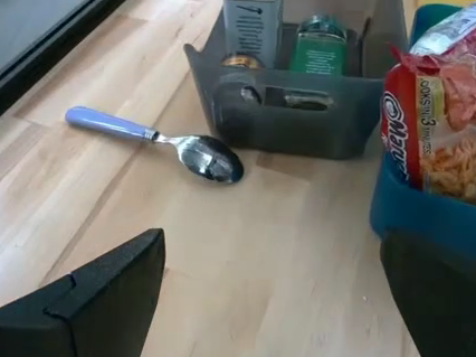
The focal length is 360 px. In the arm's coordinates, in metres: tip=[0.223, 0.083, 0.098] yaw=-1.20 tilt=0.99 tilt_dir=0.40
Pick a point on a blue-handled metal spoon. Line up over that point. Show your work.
Blue-handled metal spoon: at (207, 157)
Going straight down, the gripper lands at: (269, 336)
Gap right in the picture ≈ -0.039 m
Gap up in the picture ≈ 0.119 m
Picture right, in the arm's axes = (cos(yaw), sin(yaw)) = (cos(-1.20), sin(-1.20)) = (0.362, -0.932)
Picture up, in the arm's axes = (-sin(yaw), cos(yaw)) = (0.932, 0.362)
Move = gap right × picture right + gap up × picture up = -0.039 × (0.362, -0.932) + 0.119 × (0.932, 0.362) = (0.097, 0.079) m
Goal = tip + move = (0.223, 0.083) + (0.097, 0.079) = (0.320, 0.162) m
Distance to move = √(0.097² + 0.079²) = 0.125 m
Already lined up (within 0.02 m)? 0.125 ≥ 0.02, so no
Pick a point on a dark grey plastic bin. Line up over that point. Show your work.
Dark grey plastic bin: at (329, 132)
Going straight down, the gripper lands at: (269, 336)
Gap right in the picture ≈ 0.046 m
Gap up in the picture ≈ 0.125 m
Picture right, in the arm's axes = (cos(yaw), sin(yaw)) = (cos(-1.20), sin(-1.20)) = (0.362, -0.932)
Picture up, in the arm's axes = (-sin(yaw), cos(yaw)) = (0.932, 0.362)
Move = gap right × picture right + gap up × picture up = 0.046 × (0.362, -0.932) + 0.125 × (0.932, 0.362) = (0.133, 0.002) m
Goal = tip + move = (0.223, 0.083) + (0.133, 0.002) = (0.356, 0.085) m
Distance to move = √(0.133² + 0.002²) = 0.133 m
Already lined up (within 0.02 m)? 0.133 ≥ 0.02, so no
